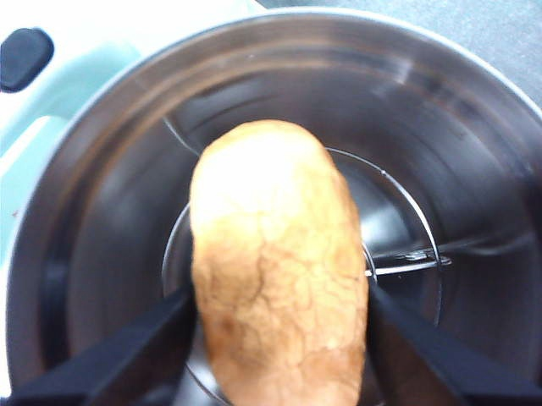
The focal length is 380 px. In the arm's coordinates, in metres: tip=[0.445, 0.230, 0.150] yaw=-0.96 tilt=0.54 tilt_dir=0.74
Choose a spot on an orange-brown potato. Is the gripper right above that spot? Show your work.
Orange-brown potato: pixel (275, 271)
Going straight down, the gripper lands at: (280, 293)
Offset right in the image: about 0.001 m
Offset up in the image: about 0.008 m
Image right, in the arm's axes = (cos(yaw), sin(yaw)) = (cos(-0.96), sin(-0.96)) = (0.574, -0.819)
Image up, in the arm's axes = (-sin(yaw), cos(yaw)) = (0.819, 0.574)
Move = offset right * image right + offset up * image up = 0.001 * (0.574, -0.819) + 0.008 * (0.819, 0.574) = (0.007, 0.004) m
Goal = tip + move = (0.445, 0.230) + (0.007, 0.004) = (0.452, 0.234) m
Length of the move = sqrt(0.007^2 + 0.004^2) = 0.008 m
Lined up (within 0.02 m)? 0.008 < 0.02, so yes
